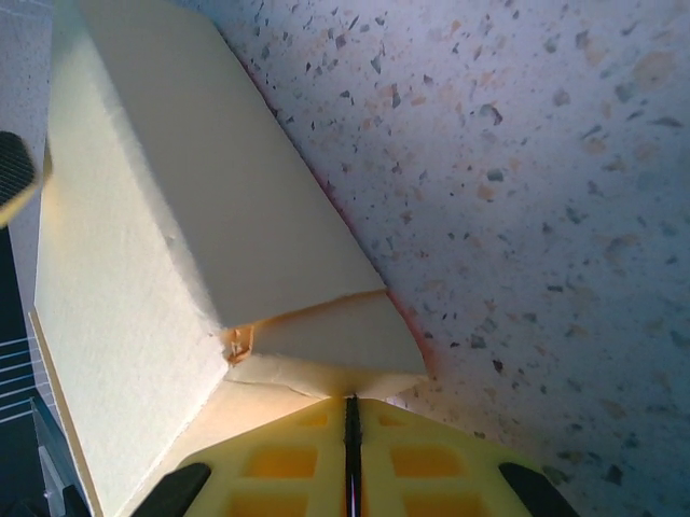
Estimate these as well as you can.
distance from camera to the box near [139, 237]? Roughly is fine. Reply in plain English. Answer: About 83 mm from the camera.
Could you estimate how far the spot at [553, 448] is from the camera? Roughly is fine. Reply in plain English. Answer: Maybe 74 mm.
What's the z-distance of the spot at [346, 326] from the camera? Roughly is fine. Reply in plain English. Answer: The camera is 82 mm from the spot at [346, 326].
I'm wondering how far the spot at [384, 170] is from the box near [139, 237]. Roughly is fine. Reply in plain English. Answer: Close to 52 mm.
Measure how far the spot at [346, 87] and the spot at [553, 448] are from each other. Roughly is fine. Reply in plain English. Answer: Around 84 mm, point to point.
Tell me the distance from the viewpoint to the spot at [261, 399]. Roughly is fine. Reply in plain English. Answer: 81 mm from the camera.
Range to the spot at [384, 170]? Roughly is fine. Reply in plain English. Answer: I'd say 91 mm.
